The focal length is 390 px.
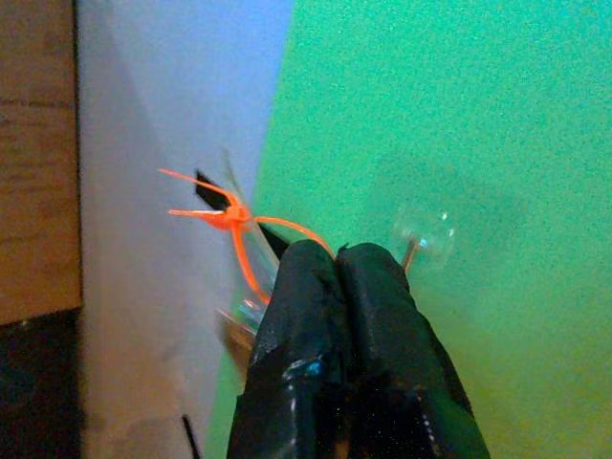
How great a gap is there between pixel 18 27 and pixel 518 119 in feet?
1.405

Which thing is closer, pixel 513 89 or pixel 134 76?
pixel 513 89

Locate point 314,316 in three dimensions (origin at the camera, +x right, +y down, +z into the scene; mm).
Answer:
(1, 15, 64)

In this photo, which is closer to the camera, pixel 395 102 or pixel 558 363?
pixel 558 363

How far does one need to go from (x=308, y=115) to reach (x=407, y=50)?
51mm

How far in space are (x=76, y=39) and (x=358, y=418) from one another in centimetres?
45.4

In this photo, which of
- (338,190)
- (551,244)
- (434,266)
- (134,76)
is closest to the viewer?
(551,244)

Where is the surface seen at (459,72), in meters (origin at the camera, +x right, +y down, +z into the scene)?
(0.049, -0.049, 0.123)

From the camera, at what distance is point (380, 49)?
0.465 feet

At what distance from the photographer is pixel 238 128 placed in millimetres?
209

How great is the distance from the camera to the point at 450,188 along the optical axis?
128 mm

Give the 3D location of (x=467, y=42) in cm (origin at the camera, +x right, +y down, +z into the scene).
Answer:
(5.0, -5.7, 12.0)

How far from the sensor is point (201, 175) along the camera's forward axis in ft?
0.793

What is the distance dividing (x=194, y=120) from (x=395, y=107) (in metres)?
0.146

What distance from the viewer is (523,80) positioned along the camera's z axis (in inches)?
4.35

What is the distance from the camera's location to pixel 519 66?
0.111 meters

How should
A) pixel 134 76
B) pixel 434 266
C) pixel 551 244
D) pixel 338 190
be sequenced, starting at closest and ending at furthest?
pixel 551 244 → pixel 434 266 → pixel 338 190 → pixel 134 76

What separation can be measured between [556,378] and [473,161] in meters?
0.069

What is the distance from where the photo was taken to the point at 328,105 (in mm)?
161

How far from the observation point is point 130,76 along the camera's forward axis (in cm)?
31.0

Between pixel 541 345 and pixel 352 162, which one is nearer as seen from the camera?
pixel 541 345

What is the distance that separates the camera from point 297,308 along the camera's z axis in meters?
0.066

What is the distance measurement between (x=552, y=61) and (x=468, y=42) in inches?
1.01
